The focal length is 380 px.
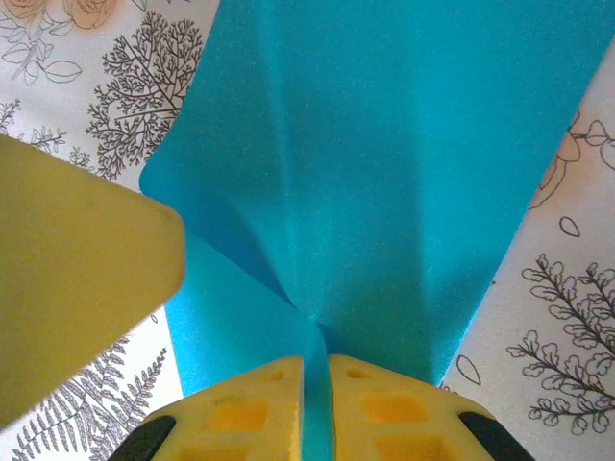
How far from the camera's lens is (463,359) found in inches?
3.29

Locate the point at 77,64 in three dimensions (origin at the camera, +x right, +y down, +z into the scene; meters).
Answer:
(-0.085, -0.061, 0.136)

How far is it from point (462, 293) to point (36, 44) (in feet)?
0.582

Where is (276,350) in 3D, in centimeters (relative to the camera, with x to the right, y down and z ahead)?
(-0.9, 3.2, 10.1)

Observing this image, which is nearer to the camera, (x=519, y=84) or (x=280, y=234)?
(x=519, y=84)

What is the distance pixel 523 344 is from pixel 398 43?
7.4 centimetres

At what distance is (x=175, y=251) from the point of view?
67mm

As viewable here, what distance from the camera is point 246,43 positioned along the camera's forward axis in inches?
4.17

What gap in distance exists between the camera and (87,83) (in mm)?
134

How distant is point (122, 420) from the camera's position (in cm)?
12.4

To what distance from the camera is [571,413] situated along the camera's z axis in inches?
2.97

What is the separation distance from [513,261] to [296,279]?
0.169ft

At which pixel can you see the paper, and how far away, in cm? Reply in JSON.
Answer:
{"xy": [404, 164], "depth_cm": 8.8}

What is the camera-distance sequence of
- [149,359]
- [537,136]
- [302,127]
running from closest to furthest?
1. [537,136]
2. [302,127]
3. [149,359]

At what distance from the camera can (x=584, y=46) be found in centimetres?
7.5

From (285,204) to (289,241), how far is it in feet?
0.033

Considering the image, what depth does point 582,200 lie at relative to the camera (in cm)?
7.5

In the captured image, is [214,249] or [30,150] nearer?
[30,150]
